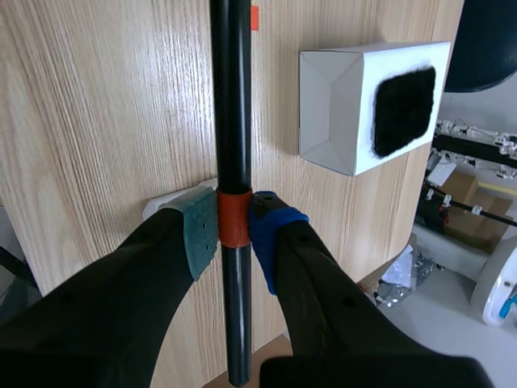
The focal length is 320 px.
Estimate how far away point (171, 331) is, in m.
0.342
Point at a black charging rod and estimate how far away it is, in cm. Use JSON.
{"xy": [232, 97], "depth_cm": 10.1}
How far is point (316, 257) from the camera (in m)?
0.079
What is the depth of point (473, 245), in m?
2.002
